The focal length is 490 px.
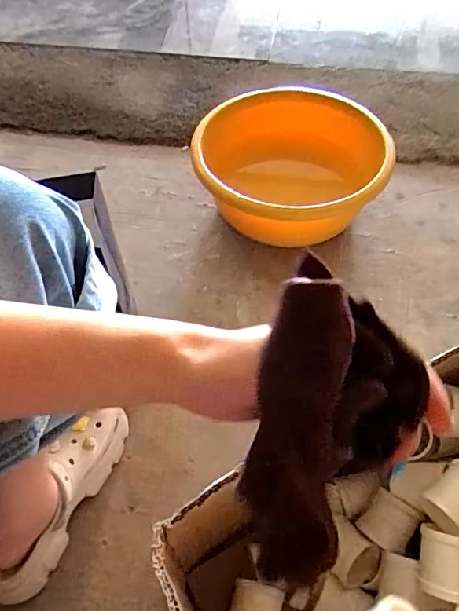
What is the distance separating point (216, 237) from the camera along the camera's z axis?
94.3 centimetres

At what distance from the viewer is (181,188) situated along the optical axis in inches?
40.75

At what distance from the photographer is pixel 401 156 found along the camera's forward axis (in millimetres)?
1074

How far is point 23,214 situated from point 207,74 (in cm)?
105.4

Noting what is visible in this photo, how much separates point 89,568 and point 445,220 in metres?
0.870

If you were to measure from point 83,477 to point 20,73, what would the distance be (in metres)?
1.085

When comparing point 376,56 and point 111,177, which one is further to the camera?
point 376,56

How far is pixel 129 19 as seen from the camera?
4.630 ft

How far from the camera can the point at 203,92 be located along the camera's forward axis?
119.7 cm

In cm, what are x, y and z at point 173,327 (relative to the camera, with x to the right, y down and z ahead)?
(-3.0, 1.1, 25.6)

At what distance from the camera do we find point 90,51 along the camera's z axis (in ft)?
4.243

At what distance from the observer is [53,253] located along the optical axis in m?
0.334

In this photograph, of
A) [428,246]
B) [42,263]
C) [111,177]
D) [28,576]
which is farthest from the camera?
[111,177]

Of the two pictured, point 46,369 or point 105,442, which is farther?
point 105,442

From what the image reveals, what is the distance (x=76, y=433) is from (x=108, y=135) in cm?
79.0

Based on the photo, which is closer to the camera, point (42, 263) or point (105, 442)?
point (42, 263)

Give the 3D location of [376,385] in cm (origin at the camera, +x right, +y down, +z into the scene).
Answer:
(6.4, 3.5, 21.1)

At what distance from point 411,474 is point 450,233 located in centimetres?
58.7

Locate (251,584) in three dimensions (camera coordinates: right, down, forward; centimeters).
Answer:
(2.4, 30.9, 53.8)

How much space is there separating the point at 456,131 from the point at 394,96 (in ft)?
0.536

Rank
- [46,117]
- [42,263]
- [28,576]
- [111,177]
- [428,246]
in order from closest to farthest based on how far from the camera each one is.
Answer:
[42,263]
[28,576]
[428,246]
[111,177]
[46,117]

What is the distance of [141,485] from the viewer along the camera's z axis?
67.0cm

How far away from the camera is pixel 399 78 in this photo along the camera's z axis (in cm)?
117.2
